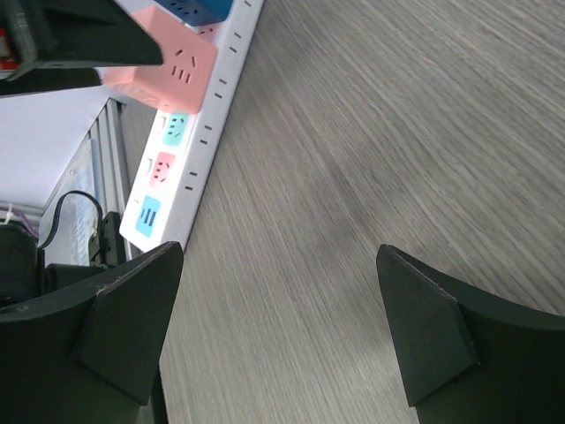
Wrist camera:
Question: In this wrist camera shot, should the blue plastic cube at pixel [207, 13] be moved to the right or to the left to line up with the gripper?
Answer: right

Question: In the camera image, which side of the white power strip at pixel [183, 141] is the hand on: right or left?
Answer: right

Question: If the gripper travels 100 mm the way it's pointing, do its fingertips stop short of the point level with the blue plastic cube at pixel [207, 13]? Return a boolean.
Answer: true

